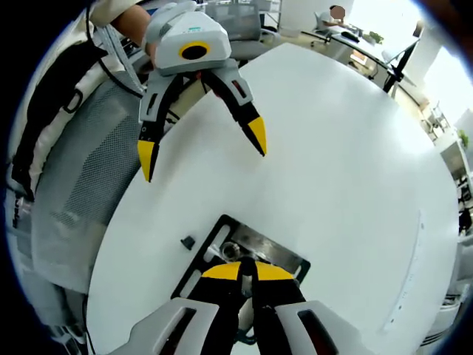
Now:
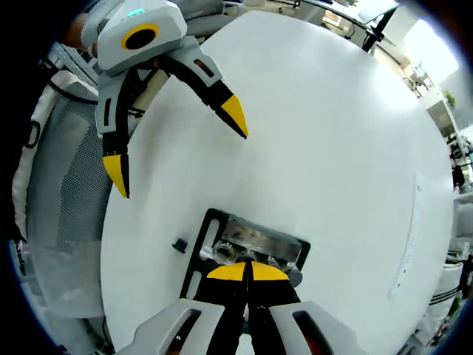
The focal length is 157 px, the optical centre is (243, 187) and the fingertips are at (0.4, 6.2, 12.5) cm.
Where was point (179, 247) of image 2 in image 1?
[187, 244]
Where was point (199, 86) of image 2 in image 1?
[232, 104]
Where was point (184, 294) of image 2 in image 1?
[178, 292]
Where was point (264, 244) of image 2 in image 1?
[269, 251]
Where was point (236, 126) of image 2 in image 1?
[258, 144]
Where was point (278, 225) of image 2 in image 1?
[283, 240]
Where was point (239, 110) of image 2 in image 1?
[262, 131]
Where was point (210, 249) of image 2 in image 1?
[217, 248]
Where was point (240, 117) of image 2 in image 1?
[262, 137]
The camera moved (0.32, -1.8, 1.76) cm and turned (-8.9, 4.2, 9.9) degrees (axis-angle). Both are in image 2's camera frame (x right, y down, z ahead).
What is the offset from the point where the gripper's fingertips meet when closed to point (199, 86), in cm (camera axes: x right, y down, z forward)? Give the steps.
Same point in image 1: (232, 104)
Lens distortion: too large to triangulate
Estimated depth: about 13.2 cm
Right of the camera: about -4.5 cm
Down from the camera: about -10.3 cm
Offset = (right, down, depth) - fingertips = (-4.5, -10.3, 13.2) - (0.4, 6.2, 12.5) = (-4.9, -16.5, 0.7) cm
Between the fingers? no
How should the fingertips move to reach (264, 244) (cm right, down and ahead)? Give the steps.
Same point in image 1: (269, 251)
Lens distortion: small
Without the rotation = (269, 251) rotated by (8.9, -4.2, -9.9) degrees = (264, 220)
Disparity in y = 220 - 244 = -24 px
Pixels from centre = 220 - 187 = 33 px
Depth = (focal length * move down - pixels from centre * move ahead) / disparity = (157 * (-1.8) - 33 * 1.76) / (-24) = (-282.6 - 58.08) / (-24) = -340.68 / (-24) = 14.2 cm
Right of the camera: about 2.1 cm
Down from the camera: about 5.4 cm
Offset = (right, down, depth) - fingertips = (2.1, 5.4, 14.2) - (0.4, 6.2, 12.5) = (1.7, -0.8, 1.7) cm
Between the fingers? no
